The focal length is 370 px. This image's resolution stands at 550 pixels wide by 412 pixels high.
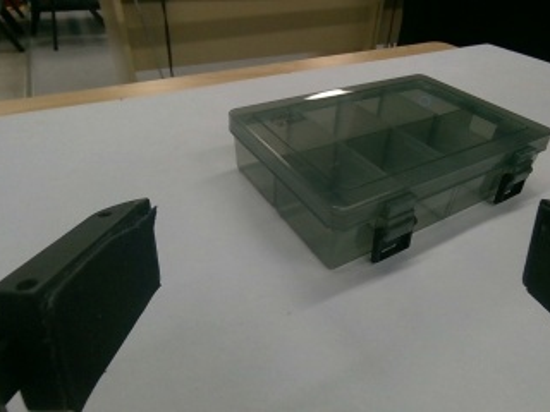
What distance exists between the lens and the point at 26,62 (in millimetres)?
2679

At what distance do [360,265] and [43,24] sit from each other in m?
4.21

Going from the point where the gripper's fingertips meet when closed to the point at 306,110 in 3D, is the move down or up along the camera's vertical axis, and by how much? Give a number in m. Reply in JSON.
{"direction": "up", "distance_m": 0.078}

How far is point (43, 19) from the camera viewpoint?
3528 mm

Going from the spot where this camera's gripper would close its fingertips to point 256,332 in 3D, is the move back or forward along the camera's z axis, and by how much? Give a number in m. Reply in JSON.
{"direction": "forward", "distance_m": 0.072}

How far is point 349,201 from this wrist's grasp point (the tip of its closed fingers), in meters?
0.08

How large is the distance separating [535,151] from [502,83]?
0.28 metres

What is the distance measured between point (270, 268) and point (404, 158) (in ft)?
0.41

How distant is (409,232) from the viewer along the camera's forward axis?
0.21 meters

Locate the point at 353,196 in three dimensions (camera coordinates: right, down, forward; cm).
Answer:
(4.1, -0.5, 19.2)

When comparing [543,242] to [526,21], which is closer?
[543,242]

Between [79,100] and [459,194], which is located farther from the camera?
[79,100]

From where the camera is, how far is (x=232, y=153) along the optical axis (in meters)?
0.32

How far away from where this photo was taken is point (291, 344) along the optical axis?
0.18m

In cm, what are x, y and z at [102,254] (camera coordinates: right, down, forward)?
(-3.2, 0.9, 7.1)

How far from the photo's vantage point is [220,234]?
23.7 cm

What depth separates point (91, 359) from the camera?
0.225 ft

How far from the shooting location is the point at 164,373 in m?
0.17

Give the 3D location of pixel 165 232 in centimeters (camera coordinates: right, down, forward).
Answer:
(-6.8, 1.7, 23.8)

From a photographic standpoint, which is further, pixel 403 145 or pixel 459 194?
pixel 403 145

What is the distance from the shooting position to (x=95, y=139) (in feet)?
1.09

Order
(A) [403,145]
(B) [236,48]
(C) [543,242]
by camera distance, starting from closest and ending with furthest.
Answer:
(C) [543,242] → (A) [403,145] → (B) [236,48]

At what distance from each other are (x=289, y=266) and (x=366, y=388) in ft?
0.26

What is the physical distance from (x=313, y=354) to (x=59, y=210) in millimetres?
192

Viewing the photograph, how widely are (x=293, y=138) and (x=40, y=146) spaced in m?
0.22

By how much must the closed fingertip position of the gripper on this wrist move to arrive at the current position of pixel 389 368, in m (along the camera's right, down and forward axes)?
(0.035, 0.072, 0.056)

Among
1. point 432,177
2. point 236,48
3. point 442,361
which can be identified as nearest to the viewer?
point 442,361
